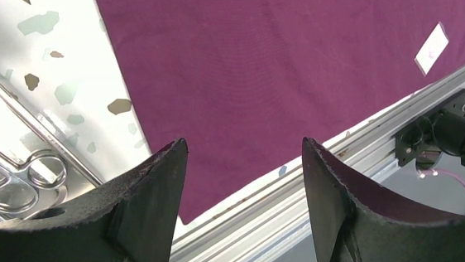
Q: Does the extended centerline of the gripper come within 40 millimeters of the maroon cloth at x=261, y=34?
A: no
Q: lateral delta fingertips to the scissors
In millimetres, please.
A: left by 174 millimeters
Q: How far back from the lens is the maroon cloth? In millimetres, please.
A: ~322 millimeters
